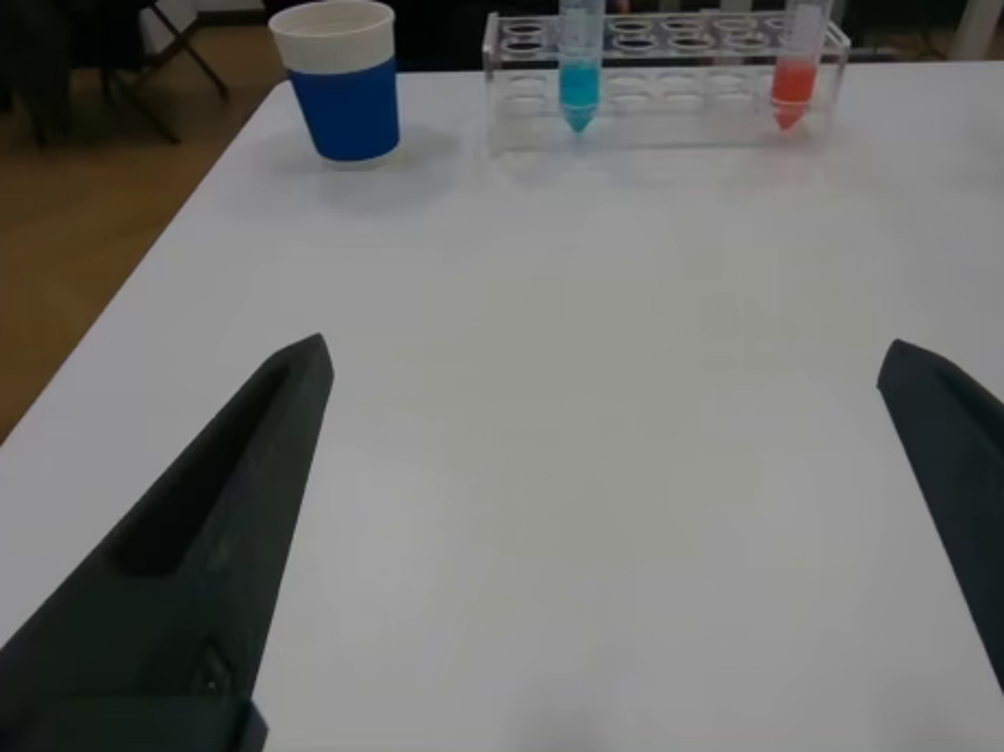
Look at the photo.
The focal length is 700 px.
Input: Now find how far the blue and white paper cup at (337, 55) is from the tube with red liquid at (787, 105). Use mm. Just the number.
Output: 297
